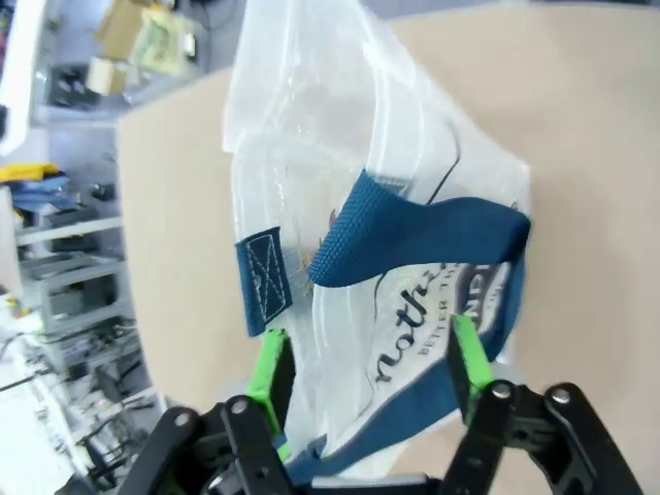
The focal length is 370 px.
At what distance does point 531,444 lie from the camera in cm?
8.8

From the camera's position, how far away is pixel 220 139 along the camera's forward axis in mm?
514

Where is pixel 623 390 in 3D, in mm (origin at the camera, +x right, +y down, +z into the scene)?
(317, 146, 297)

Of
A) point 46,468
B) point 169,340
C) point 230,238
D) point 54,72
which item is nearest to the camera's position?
point 230,238

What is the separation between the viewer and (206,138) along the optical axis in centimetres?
52.8

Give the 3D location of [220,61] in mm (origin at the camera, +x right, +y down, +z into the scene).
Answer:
(-544, -957, 1618)

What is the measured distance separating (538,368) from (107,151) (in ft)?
9.207

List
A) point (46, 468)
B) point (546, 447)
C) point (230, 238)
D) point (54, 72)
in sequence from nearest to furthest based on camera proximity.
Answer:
point (546, 447) < point (230, 238) < point (46, 468) < point (54, 72)

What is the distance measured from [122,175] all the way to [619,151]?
0.802 metres

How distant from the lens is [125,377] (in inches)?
100.58

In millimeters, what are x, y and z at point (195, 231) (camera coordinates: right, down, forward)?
(-217, -39, 572)

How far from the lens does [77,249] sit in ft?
8.424

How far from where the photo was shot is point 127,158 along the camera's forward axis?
0.646 m

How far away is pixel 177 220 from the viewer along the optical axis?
591 millimetres

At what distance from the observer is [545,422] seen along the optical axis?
8.5 centimetres

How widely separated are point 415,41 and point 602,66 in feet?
0.662

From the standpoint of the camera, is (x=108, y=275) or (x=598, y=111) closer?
(x=598, y=111)

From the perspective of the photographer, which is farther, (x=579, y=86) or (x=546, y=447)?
(x=579, y=86)

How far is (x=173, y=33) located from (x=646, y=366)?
2.002 meters

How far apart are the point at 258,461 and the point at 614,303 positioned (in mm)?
372

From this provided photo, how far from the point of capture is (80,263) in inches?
92.23

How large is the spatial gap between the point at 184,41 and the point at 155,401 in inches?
96.59
